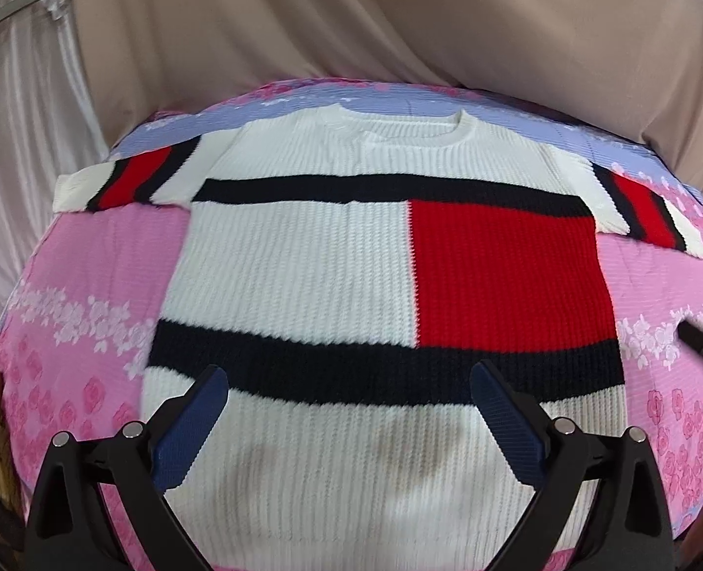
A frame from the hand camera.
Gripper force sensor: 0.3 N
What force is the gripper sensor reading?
The gripper force sensor reads 0.3 N.

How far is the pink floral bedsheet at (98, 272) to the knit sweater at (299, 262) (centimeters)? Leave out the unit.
27.8

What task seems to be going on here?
Probably folding or spreading out a sweater

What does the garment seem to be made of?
Ribbed knit yarn

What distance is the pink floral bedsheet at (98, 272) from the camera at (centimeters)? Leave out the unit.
28.7

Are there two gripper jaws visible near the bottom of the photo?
Yes, there are two.

